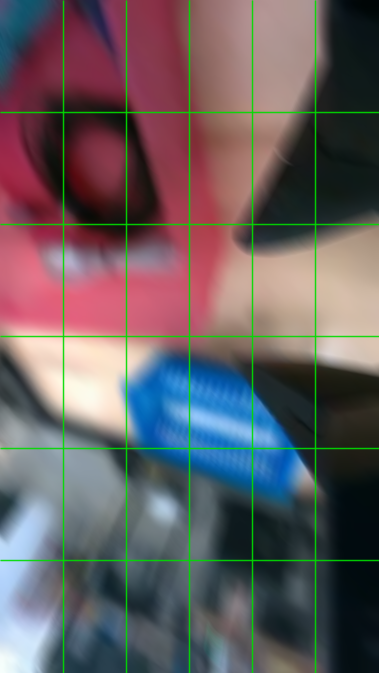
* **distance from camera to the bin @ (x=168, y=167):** 14.3 centimeters.
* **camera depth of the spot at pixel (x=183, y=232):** 15.9 centimeters.
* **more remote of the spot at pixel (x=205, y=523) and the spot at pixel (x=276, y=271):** The spot at pixel (x=205, y=523).
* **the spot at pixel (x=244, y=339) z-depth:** 27.8 centimeters.
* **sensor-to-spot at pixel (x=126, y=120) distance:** 18.2 centimeters.
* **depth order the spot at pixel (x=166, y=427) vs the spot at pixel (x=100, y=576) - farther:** The spot at pixel (x=100, y=576).
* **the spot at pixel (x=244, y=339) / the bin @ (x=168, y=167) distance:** 16.2 centimeters.
